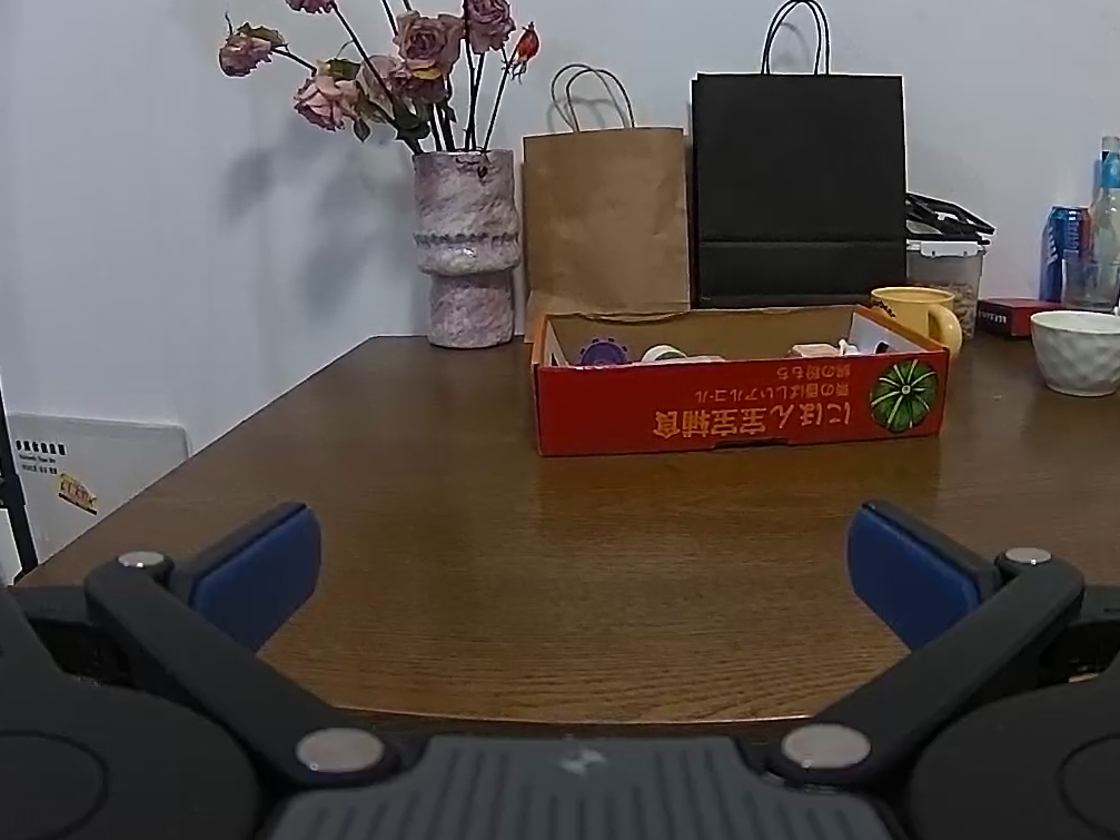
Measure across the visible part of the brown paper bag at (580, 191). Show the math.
Real size: about 20.9 cm
Edges: (521, 193), (685, 188)
Size in pixels = sqrt((685 - 521)^2 + (193 - 188)^2) = 164 px
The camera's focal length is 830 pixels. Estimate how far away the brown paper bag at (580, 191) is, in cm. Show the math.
Depth = focal length * real size / size in pixels = 830 * 20.9 / 164 = 105.8 cm
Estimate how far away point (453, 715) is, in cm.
31.0
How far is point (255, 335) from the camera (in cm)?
115.9
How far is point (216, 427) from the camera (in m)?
1.190
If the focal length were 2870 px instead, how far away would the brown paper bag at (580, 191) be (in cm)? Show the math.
Depth = focal length * real size / size in pixels = 2870 * 20.9 / 164 = 365.7 cm
